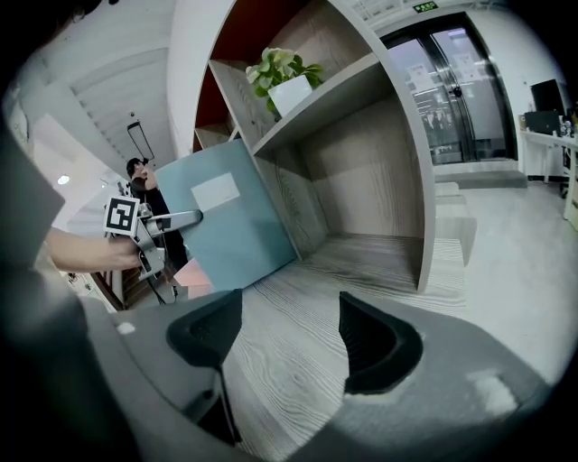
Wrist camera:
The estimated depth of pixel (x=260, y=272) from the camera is 11.9 inches.
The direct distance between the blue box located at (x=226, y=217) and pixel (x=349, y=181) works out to 10.8 inches.
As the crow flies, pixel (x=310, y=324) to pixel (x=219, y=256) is 8.5 inches.
